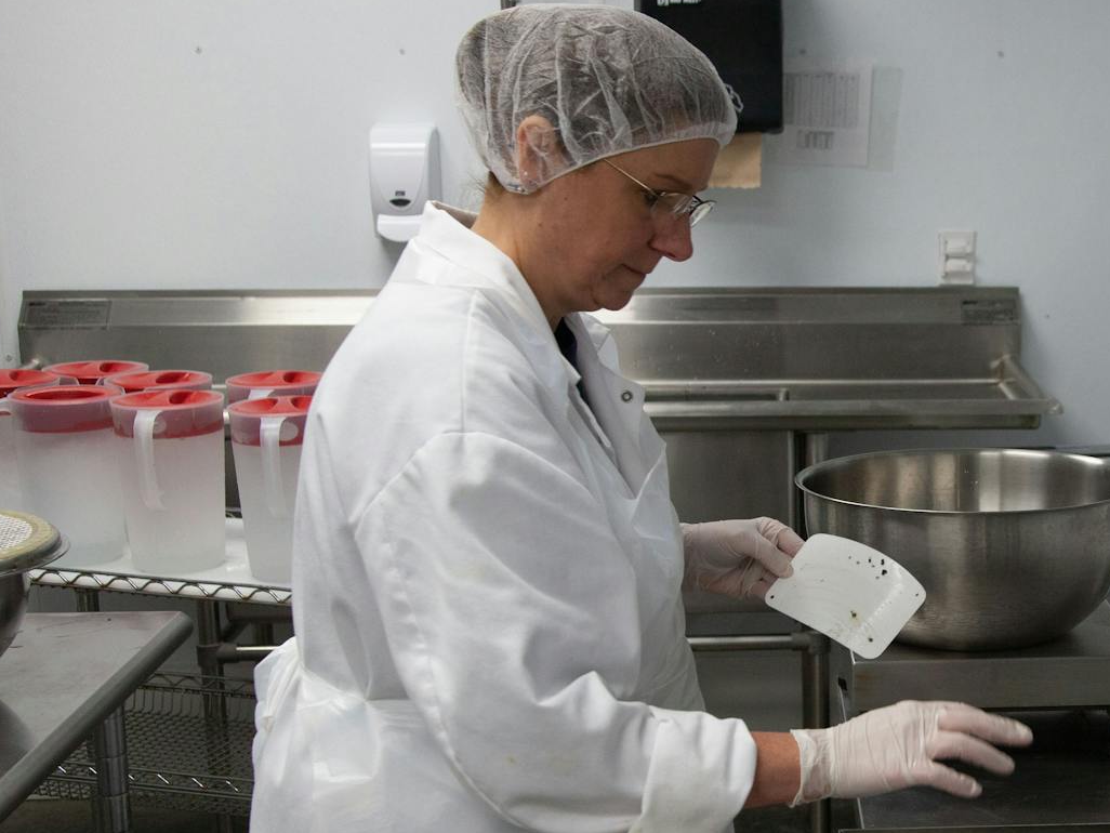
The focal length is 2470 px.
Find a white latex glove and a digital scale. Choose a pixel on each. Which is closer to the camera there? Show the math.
White latex glove: pixel (904, 751), depth ≈ 196.7 cm
Digital scale: pixel (1102, 645), depth ≈ 237.0 cm
Compare the depths: 196.7 < 237.0
Closer: white latex glove
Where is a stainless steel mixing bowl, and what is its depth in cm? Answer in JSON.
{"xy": [987, 536], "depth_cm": 227.1}
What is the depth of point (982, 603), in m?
2.29
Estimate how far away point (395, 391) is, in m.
1.90
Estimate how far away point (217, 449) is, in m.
3.11
